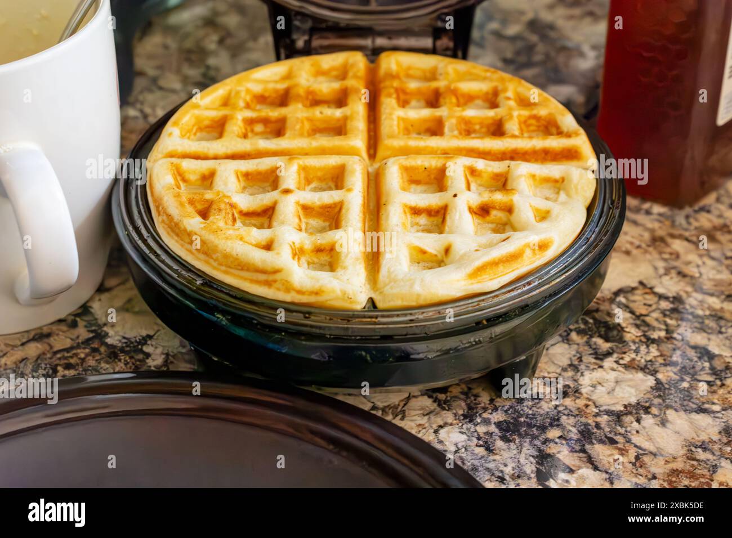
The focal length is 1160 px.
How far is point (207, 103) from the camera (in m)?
0.510
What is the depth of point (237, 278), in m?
0.413
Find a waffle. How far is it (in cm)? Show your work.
Pixel: (356, 209)
Edges: (147, 184), (593, 180)
Size in the image = sqrt((593 - 147)**2 + (184 - 180)**2) = 446 px
Actual size ~ 18.0 cm
Depth = focal length * actual size / size in the image = 1160 * 18.0 / 446 = 46.8 cm
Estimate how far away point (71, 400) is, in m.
0.399
